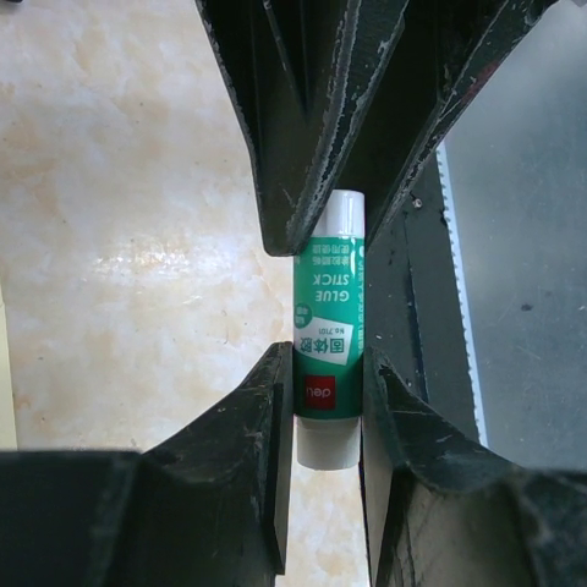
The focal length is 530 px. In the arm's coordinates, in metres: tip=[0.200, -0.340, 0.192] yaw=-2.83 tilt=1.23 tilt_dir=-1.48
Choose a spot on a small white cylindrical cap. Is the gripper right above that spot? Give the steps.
Small white cylindrical cap: pixel (327, 437)
Going straight down, the gripper lands at: (326, 362)
Error right in the picture ≈ -0.003 m
Error up in the picture ≈ -0.020 m
Picture right, in the arm's axes = (cos(yaw), sin(yaw)) = (cos(-2.83), sin(-2.83)) = (-0.952, -0.307)
Picture up, in the arm's axes = (-sin(yaw), cos(yaw)) = (0.307, -0.952)
Move = error right · picture right + error up · picture up = -0.003 · (-0.952, -0.307) + (-0.020) · (0.307, -0.952) = (-0.003, 0.020) m
Target = tip + move = (0.200, -0.340) + (-0.003, 0.020) = (0.197, -0.320) m
Length of the move = √((-0.003)² + 0.020²) = 0.02022 m
Lined up (within 0.02 m)? 0.02022 ≥ 0.02, so no
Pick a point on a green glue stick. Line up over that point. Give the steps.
Green glue stick: pixel (330, 262)
Going straight down, the gripper lands at: (326, 362)
Error right in the picture ≈ -0.011 m
Error up in the picture ≈ 0.022 m
Picture right, in the arm's axes = (cos(yaw), sin(yaw)) = (cos(-2.83), sin(-2.83)) = (-0.952, -0.307)
Picture up, in the arm's axes = (-sin(yaw), cos(yaw)) = (0.307, -0.952)
Move = error right · picture right + error up · picture up = -0.011 · (-0.952, -0.307) + 0.022 · (0.307, -0.952) = (0.017, -0.018) m
Target = tip + move = (0.200, -0.340) + (0.017, -0.018) = (0.217, -0.358) m
Length of the move = √(0.017² + (-0.018)²) = 0.025 m
Lined up before moving (within 0.02 m)? 0.025 ≥ 0.02, so no
